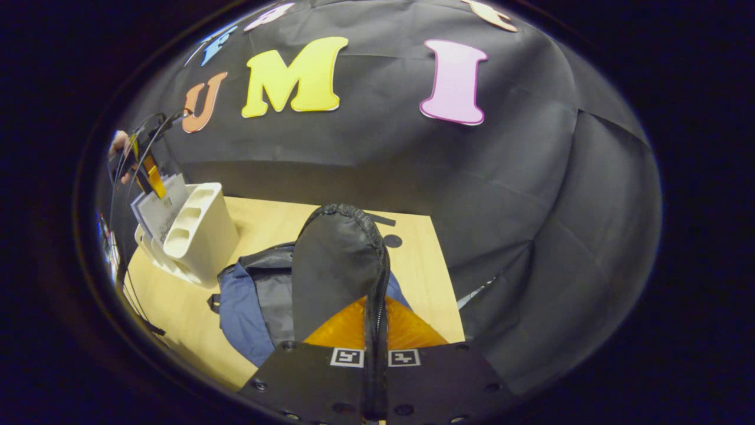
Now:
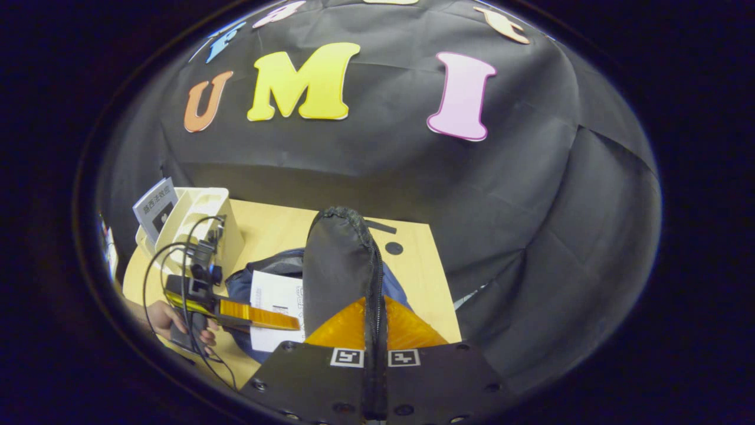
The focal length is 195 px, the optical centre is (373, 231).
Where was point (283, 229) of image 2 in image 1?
[278, 223]
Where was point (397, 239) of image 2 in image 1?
[396, 231]
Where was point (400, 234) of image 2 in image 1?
[400, 226]
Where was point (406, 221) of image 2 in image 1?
[406, 213]
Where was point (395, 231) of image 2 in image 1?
[394, 223]
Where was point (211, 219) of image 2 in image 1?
[203, 213]
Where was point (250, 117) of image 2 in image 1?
[244, 114]
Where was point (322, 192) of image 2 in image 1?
[318, 185]
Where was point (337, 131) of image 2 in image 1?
[329, 123]
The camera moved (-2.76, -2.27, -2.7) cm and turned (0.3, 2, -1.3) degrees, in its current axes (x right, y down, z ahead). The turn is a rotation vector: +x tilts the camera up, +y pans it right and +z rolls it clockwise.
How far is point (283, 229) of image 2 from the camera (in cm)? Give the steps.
Match in image 1: (278, 223)
Lens distortion: too large to triangulate
Estimated depth ≈ 59.9 cm
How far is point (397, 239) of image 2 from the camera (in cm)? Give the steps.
Match in image 1: (396, 231)
Lens distortion: small
Corrected for the turn = (396, 231) rotated by (-0.3, -2, 1.3) degrees = (389, 232)
Disparity in x = 389 - 397 = -8 px, too small to triangulate
Estimated depth ≈ 62.9 cm
